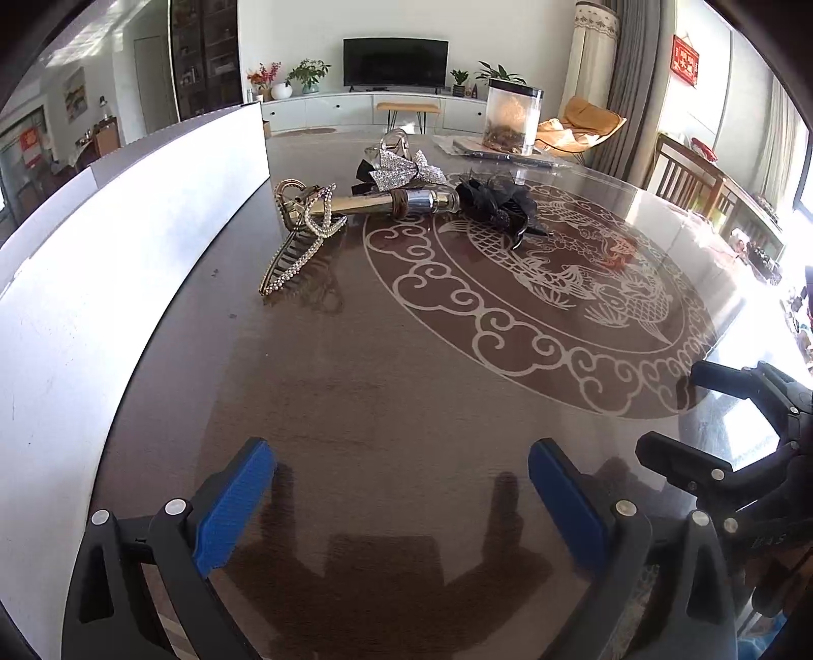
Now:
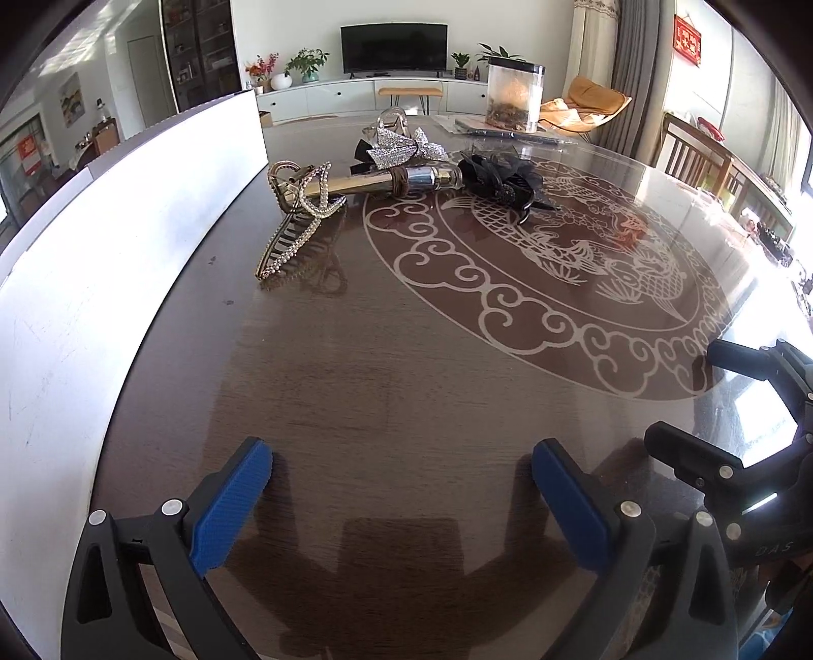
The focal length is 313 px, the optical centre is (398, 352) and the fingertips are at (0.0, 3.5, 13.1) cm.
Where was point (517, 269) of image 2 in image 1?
[509, 294]
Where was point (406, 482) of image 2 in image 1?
[402, 493]
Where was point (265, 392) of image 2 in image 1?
[265, 405]
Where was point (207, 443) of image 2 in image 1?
[206, 452]
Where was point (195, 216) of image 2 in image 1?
[198, 226]
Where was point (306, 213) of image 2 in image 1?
[309, 232]
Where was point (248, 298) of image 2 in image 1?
[250, 312]
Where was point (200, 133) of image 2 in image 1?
[206, 145]
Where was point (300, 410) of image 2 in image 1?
[299, 423]
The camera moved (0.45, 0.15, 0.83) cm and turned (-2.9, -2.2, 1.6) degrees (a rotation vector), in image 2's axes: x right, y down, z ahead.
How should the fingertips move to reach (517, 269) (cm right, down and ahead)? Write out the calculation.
In image 1: (509, 294)
Lens distortion: small
With the camera's turn undone = (509, 294) rotated by (2.9, 2.2, -1.6) degrees = (522, 273)
Shift in x = 522 - 517 = 5 px, too small to triangulate
Estimated depth ~ 18.1 cm
Right of the camera ~ 7.4 cm
Down from the camera ~ -5.2 cm
Offset = (right, down, depth) - fingertips = (7.4, -5.2, 18.1) - (0.0, 3.5, 13.1) = (7.4, -8.7, 5.0) cm
Is that point where the fingertips would close? no
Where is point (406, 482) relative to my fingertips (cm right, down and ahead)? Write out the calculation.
In image 1: (402, 493)
Lens distortion: small
With the camera's turn undone = (402, 493) rotated by (2.9, 2.2, -1.6) degrees = (417, 474)
Shift in x = 417 - 406 = 11 px
Pixels from centre = 417 - 398 = 19 px
Depth = (focal length * move right - pixels from centre * move ahead) / shift = (313 * 0.45 - 19 * 0.83) / 11 = (140.85 - 15.77) / 11 = 125.08 / 11 = 11.4 cm
Right of the camera ~ 0.3 cm
Down from the camera ~ 5.0 cm
Offset = (right, down, depth) - fingertips = (0.3, 5.0, 11.4) - (0.0, 3.5, 13.1) = (0.3, 1.5, -1.7) cm
Is that point where the fingertips would close? maybe
